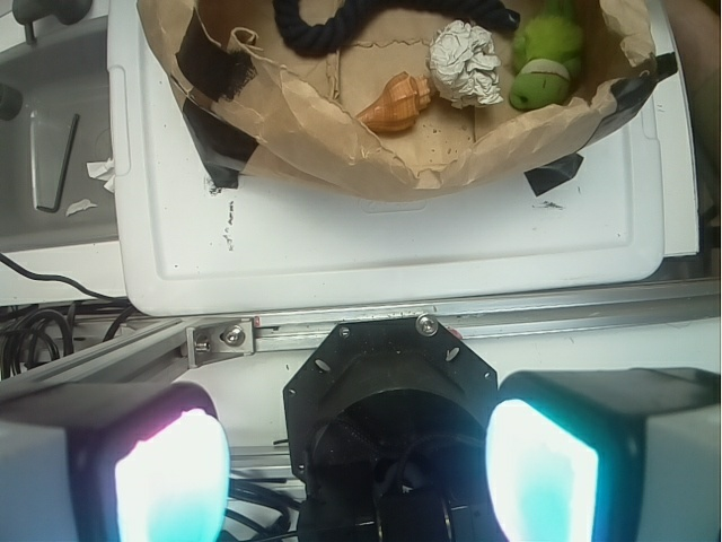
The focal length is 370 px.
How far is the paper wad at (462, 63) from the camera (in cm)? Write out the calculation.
Actual span ~ 4.7 cm
Endpoints: (429, 68), (499, 59)
Span in the image = sqrt((499 - 429)**2 + (68 - 59)**2) = 71 px
Depth = focal length * actual span / span in the image = 370 * 4.7 / 71 = 24.5 cm
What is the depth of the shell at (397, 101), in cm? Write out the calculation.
Actual span ~ 3.0 cm
Endpoints: (384, 89), (416, 119)
Span in the image = sqrt((416 - 384)**2 + (119 - 89)**2) = 44 px
Depth = focal length * actual span / span in the image = 370 * 3.0 / 44 = 25.2 cm
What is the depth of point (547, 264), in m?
0.273
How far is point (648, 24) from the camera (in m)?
0.157
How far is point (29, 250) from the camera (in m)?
0.295
